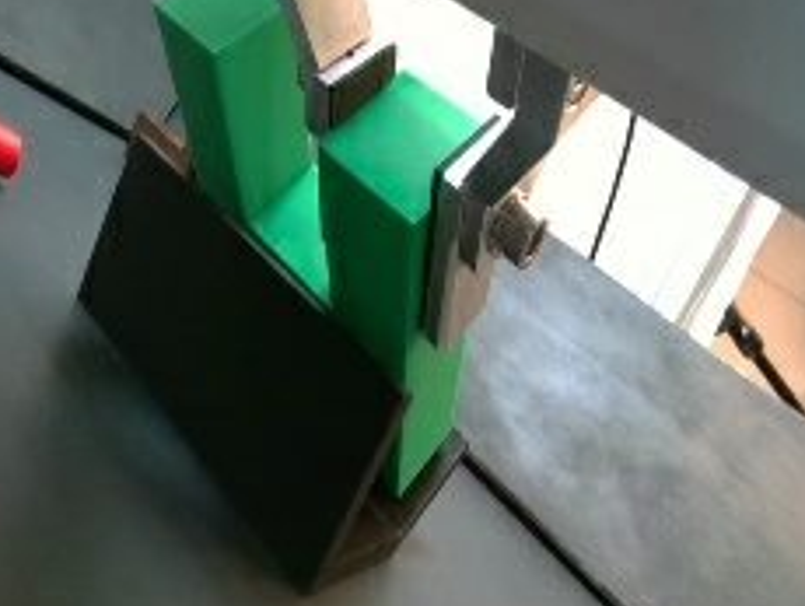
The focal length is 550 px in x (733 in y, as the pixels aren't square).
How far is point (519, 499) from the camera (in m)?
0.351
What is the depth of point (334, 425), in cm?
14.4
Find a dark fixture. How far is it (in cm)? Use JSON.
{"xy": [243, 397], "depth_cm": 15.8}
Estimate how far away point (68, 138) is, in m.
0.363
